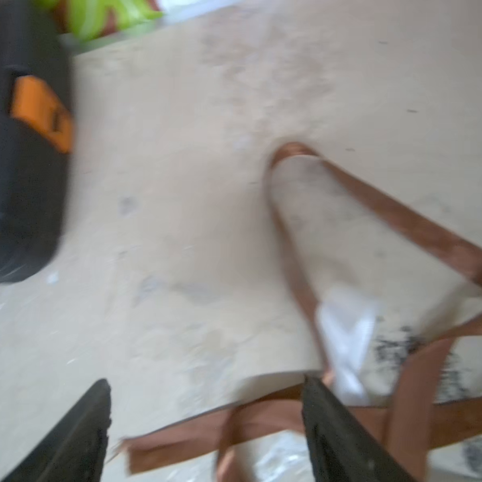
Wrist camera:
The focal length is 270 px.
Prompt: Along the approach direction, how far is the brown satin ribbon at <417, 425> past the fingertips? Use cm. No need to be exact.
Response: 3 cm or so.

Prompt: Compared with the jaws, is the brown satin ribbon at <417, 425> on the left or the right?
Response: Easy: right.

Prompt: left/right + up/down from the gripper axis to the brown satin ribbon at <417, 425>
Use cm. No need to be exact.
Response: It's 12 cm to the right and 7 cm down in the gripper's frame.

